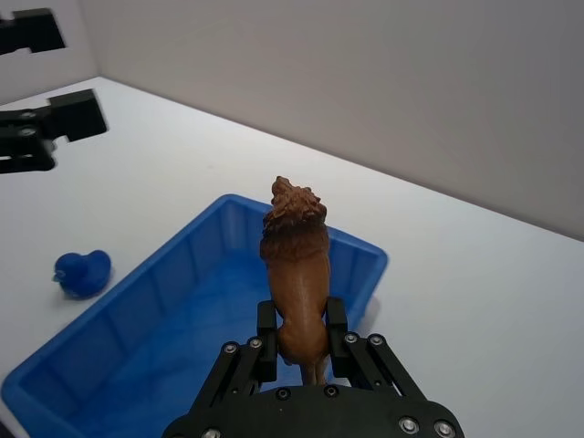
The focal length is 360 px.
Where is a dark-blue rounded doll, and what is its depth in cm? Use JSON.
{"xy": [83, 272], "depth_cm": 34.3}
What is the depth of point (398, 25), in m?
0.441
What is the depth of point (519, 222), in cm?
46.9
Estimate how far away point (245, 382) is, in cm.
12.4
